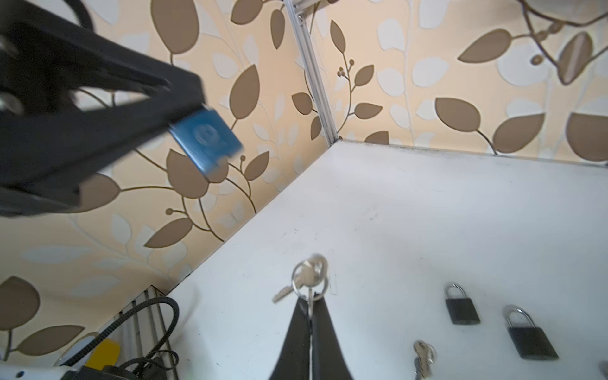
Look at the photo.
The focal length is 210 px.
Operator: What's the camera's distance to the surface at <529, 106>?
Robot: About 42.6 cm.
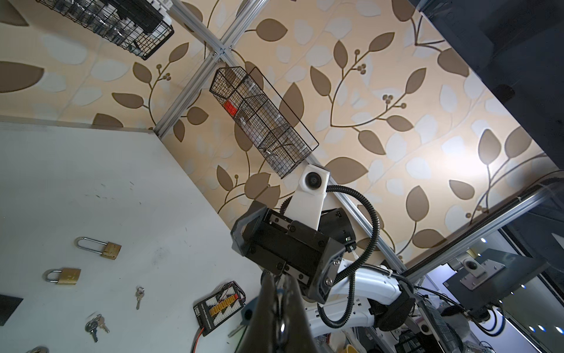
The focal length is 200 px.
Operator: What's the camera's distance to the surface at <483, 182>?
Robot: About 62.7 cm.
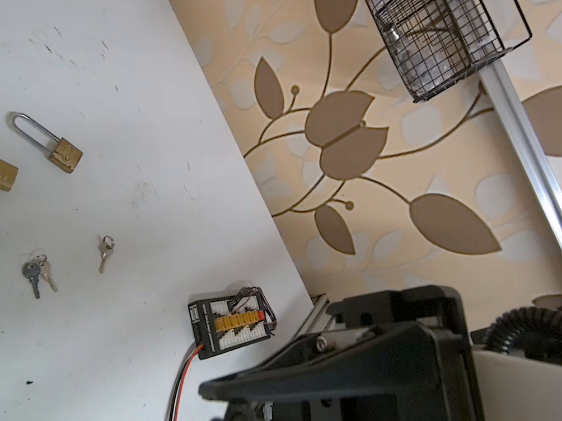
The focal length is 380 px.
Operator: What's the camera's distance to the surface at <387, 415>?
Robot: About 15.2 cm.
